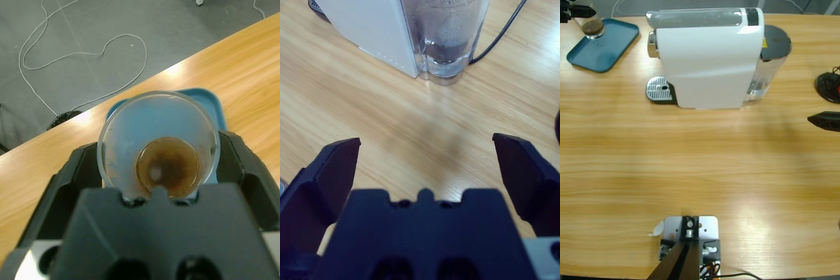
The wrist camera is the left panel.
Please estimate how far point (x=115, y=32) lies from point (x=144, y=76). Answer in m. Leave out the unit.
0.568

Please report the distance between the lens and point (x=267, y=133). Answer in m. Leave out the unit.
0.220

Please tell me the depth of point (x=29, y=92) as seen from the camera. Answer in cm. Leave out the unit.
149.8

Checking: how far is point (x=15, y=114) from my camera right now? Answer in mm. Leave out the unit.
1447

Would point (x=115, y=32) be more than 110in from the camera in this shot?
no

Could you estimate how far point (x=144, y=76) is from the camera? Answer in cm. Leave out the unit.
128.3

